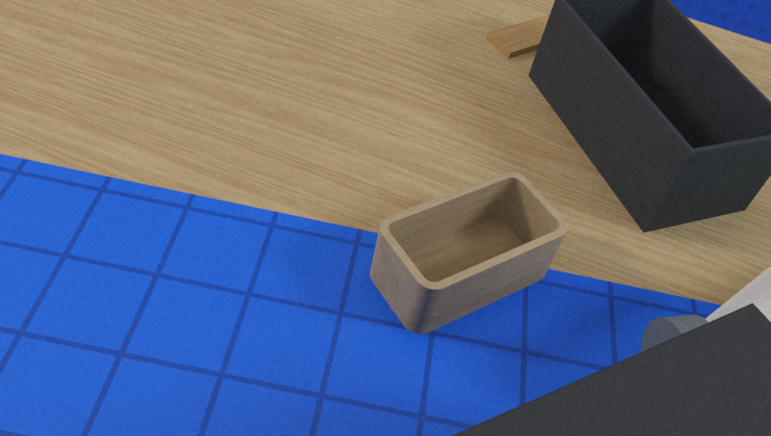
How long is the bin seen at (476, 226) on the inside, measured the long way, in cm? 6.6
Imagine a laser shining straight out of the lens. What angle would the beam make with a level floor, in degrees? 48
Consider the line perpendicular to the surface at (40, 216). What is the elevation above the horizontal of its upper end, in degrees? 90
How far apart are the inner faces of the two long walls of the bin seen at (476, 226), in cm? 3.2
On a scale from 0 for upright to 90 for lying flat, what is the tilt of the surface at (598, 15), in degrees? 0
